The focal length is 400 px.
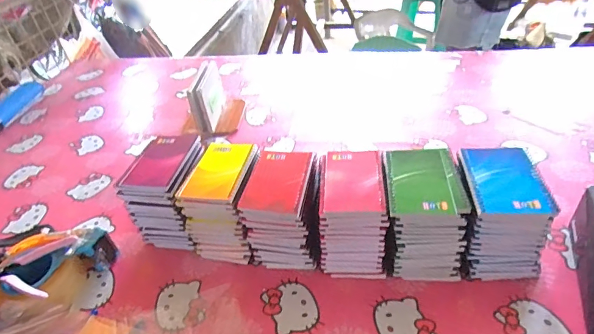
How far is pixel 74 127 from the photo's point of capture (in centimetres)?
100.3

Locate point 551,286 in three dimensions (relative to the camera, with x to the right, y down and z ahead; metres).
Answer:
(0.353, 0.165, 0.554)

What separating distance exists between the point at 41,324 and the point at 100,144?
1.593 feet

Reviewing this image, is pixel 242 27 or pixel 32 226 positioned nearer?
pixel 32 226

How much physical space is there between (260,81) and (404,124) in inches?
17.79

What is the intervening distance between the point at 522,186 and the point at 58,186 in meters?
0.849

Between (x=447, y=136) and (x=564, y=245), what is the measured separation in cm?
31.7

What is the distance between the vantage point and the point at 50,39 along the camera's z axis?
1361mm

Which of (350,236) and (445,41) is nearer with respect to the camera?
(350,236)

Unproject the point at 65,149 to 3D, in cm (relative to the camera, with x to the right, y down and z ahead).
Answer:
(-53.7, -4.0, 92.6)

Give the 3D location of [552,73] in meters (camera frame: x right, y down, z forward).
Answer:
(0.655, -0.240, 1.025)

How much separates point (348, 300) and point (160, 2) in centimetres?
177.8

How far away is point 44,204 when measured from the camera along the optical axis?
794 mm

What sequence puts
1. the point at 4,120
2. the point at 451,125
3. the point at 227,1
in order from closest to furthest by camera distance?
the point at 451,125
the point at 4,120
the point at 227,1

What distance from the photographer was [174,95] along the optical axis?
112.3 cm

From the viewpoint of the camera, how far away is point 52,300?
1.902ft

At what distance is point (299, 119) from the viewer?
37.58 inches

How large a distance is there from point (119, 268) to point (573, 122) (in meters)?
0.931

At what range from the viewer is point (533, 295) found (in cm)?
54.7

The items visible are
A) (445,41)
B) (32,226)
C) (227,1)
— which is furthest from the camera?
(227,1)

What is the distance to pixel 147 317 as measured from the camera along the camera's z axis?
570mm

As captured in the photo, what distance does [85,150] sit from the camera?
92.6 cm

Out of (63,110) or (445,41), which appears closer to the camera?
(63,110)
